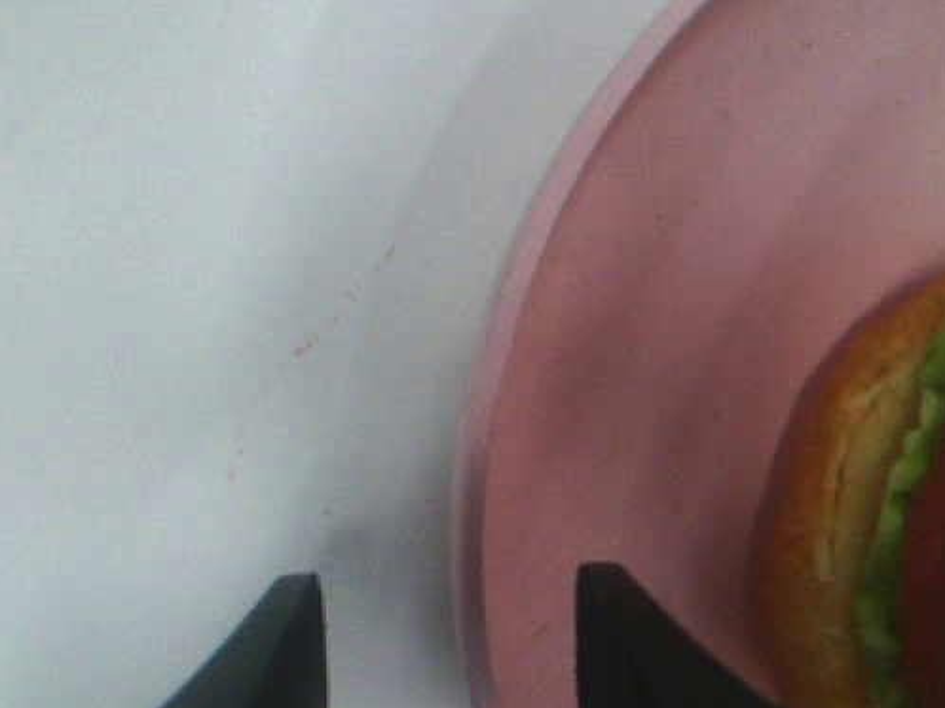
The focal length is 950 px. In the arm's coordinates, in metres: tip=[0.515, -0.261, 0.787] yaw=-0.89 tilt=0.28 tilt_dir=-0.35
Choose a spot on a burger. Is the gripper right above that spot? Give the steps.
Burger: pixel (902, 547)
Going straight down, the gripper lands at: (383, 531)
Offset right in the picture ≈ 0.066 m
Offset up in the picture ≈ 0.007 m
Picture right, in the arm's axes = (cos(yaw), sin(yaw)) = (cos(-0.89), sin(-0.89)) = (0.629, -0.777)
Picture up, in the arm's axes = (-sin(yaw), cos(yaw)) = (0.777, 0.629)
Move = offset right × picture right + offset up × picture up = 0.066 × (0.629, -0.777) + 0.007 × (0.777, 0.629) = (0.047, -0.047) m
Goal = tip + move = (0.515, -0.261) + (0.047, -0.047) = (0.562, -0.308) m
Length of the move = √(0.047² + (-0.047)²) = 0.066 m
Lined up (within 0.02 m)? 0.066 ≥ 0.02, so no
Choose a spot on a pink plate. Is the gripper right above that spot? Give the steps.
Pink plate: pixel (822, 137)
Going straight down, the gripper lands at: (383, 531)
Offset right in the picture ≈ 0.072 m
Offset up in the picture ≈ 0.064 m
Picture right, in the arm's axes = (cos(yaw), sin(yaw)) = (cos(-0.89), sin(-0.89)) = (0.629, -0.777)
Picture up, in the arm's axes = (-sin(yaw), cos(yaw)) = (0.777, 0.629)
Move = offset right × picture right + offset up × picture up = 0.072 × (0.629, -0.777) + 0.064 × (0.777, 0.629) = (0.095, -0.016) m
Goal = tip + move = (0.515, -0.261) + (0.095, -0.016) = (0.610, -0.277) m
Length of the move = √(0.095² + (-0.016)²) = 0.096 m
Lined up (within 0.02 m)? 0.096 ≥ 0.02, so no
